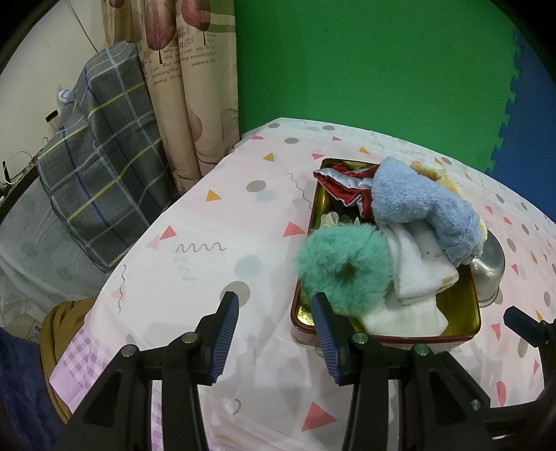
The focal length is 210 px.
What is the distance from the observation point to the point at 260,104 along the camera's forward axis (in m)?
0.554

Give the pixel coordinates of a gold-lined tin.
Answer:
[462, 312]

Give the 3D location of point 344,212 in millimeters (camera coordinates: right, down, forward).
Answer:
(77, -29, 224)

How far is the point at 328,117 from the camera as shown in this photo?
0.493m

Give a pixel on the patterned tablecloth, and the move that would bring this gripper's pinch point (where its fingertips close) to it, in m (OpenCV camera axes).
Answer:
[215,222], offset (-0.078, -0.057, 0.150)

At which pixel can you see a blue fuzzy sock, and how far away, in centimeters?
(417, 205), 13.0 centimeters

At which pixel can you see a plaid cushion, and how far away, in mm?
(101,173), 425 mm

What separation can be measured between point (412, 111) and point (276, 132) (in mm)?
349

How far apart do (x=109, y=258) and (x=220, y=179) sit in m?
0.503

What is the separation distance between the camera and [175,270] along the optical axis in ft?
0.771

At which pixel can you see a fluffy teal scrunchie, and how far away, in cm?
(342, 267), 14.9 cm

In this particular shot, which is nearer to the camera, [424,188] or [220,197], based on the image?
[424,188]

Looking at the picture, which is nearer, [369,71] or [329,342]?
[329,342]

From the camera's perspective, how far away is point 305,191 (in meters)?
0.306

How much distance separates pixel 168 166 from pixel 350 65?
25.43 inches

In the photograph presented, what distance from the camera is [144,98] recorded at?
478mm

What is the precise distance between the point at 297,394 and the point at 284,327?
6.4cm

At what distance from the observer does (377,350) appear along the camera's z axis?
0.218 feet

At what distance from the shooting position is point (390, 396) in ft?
0.413

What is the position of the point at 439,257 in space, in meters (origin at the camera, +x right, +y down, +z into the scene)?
(0.137, 0.016, 0.138)

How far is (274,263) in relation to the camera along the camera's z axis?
23.1cm

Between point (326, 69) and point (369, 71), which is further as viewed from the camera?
point (326, 69)

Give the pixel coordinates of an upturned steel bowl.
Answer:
[487, 271]
